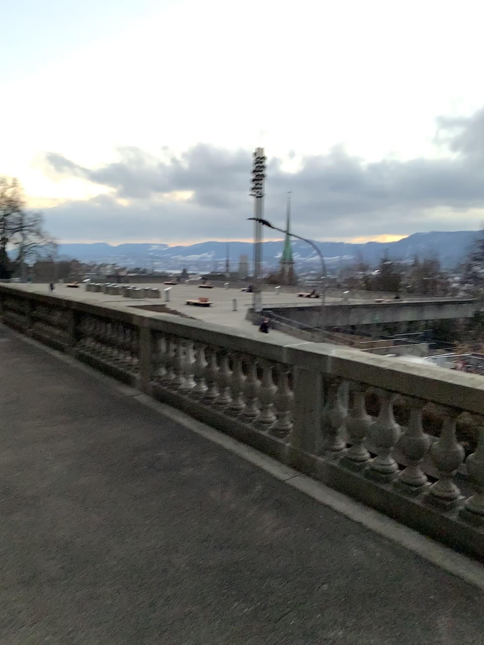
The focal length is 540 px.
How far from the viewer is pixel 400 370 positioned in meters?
3.64

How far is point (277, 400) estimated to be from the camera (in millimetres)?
4848

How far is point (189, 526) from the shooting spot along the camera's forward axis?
140 inches

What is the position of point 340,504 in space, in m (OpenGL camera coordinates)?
(0.74, -1.40, -3.99)

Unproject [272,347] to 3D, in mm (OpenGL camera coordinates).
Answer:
(277, -287, -4766)

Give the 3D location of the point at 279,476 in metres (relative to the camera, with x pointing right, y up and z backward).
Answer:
(0.32, -1.35, -4.49)

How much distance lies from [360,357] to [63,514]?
93.1 inches

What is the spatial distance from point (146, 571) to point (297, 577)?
85cm

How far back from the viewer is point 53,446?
16.0ft

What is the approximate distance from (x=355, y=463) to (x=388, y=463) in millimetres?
380

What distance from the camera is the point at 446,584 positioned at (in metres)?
3.03

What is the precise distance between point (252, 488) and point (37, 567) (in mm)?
1727

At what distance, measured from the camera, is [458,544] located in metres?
3.33

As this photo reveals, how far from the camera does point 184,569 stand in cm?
306

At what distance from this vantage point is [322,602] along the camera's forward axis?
2818 mm

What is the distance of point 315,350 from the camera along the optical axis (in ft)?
14.1
